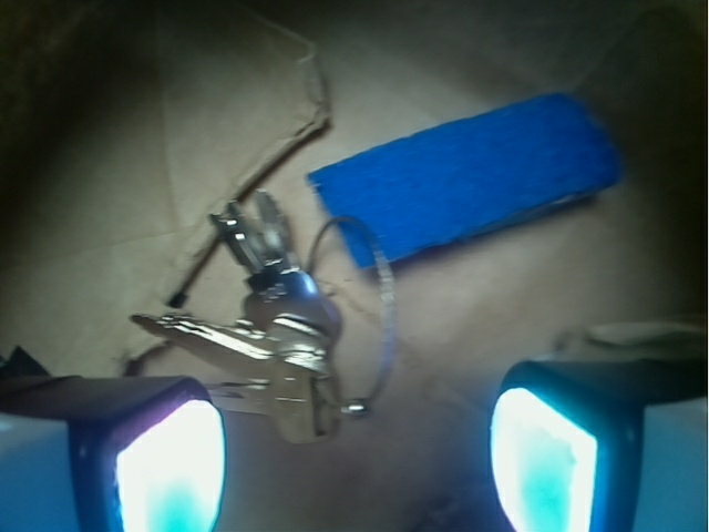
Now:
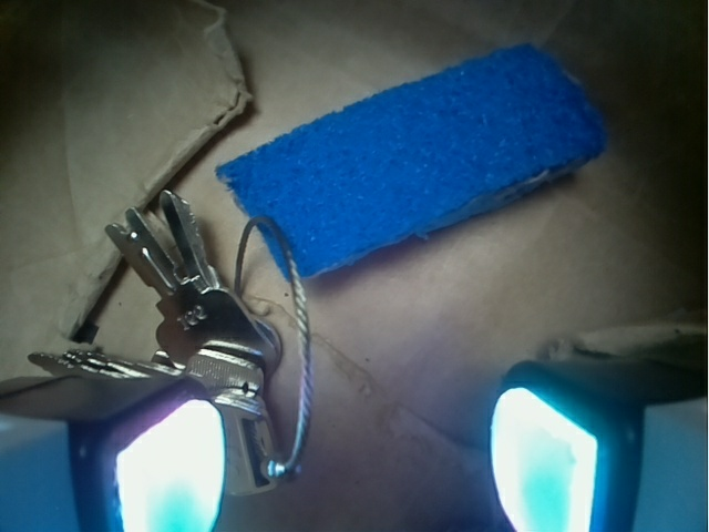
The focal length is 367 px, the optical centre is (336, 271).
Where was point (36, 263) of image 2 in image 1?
[135, 240]
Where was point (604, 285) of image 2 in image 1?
[613, 289]
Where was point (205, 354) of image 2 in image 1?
[281, 322]
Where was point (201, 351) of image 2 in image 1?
[278, 320]
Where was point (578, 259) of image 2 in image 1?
[593, 267]
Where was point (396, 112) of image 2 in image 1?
[454, 141]
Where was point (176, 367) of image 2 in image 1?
[254, 332]
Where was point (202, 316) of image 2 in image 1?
[280, 292]
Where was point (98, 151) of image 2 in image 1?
[194, 150]
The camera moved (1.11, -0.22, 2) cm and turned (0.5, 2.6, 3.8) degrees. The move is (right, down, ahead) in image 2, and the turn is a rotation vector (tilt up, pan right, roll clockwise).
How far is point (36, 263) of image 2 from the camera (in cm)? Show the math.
Same point in image 1: (135, 240)
Lens distortion: too large to triangulate
Estimated depth ~ 9.5 cm
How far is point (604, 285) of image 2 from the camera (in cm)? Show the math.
Same point in image 1: (613, 289)
Lens distortion: too large to triangulate
Estimated depth ~ 8.2 cm
